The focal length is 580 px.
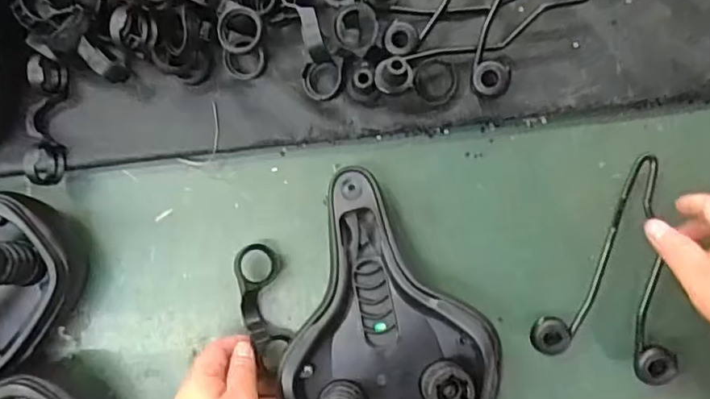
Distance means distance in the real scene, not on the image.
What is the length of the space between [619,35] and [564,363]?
305mm

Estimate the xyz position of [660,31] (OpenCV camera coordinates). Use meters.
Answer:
(0.276, -0.152, 0.530)

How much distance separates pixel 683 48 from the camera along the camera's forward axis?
527mm

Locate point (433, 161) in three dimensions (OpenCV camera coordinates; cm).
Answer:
(7.5, -3.6, 55.4)

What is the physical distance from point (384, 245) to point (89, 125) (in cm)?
32.0

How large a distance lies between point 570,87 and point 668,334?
0.801ft

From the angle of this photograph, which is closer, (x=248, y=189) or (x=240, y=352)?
(x=240, y=352)

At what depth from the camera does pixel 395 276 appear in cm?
50.5

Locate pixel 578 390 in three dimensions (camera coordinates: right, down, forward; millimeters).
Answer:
(208, 177, 543)

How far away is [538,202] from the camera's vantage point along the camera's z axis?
1.832ft

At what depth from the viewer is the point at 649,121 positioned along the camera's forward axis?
54.7 centimetres

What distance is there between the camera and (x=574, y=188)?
0.554 meters

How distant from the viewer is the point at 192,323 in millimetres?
572

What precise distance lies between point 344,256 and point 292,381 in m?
0.113

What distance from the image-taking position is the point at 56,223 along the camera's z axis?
53.9cm

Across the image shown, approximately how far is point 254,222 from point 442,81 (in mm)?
226

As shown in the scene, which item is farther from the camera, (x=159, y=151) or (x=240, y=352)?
(x=159, y=151)

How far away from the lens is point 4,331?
1.812 feet

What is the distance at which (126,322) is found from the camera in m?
0.578
